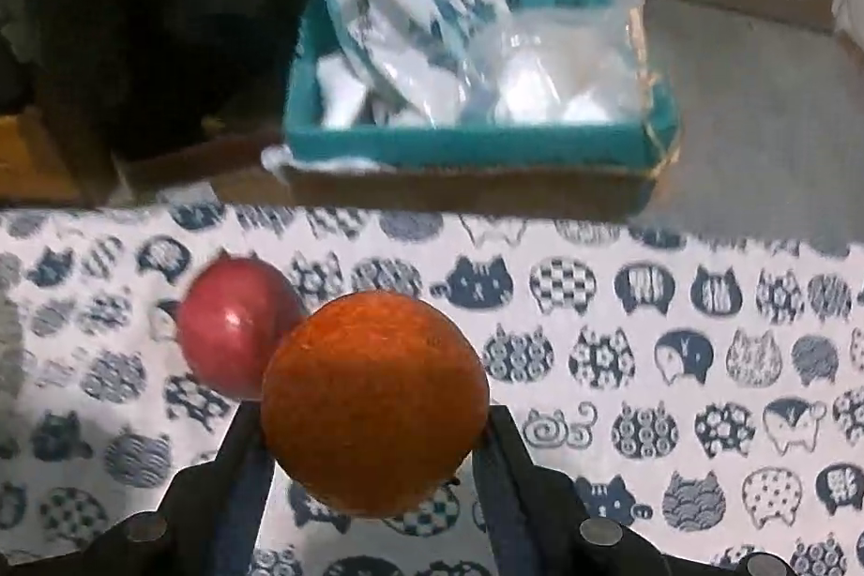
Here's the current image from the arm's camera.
Q1. To grasp the larger orange at 377,391, what opening width is needed?
A1. 4.2 cm

Q2. From the camera, how far is the larger orange at 377,391?
A2. 9.8 cm

Q3. What is the depth value of the teal box at 581,145?
A3. 46.7 cm

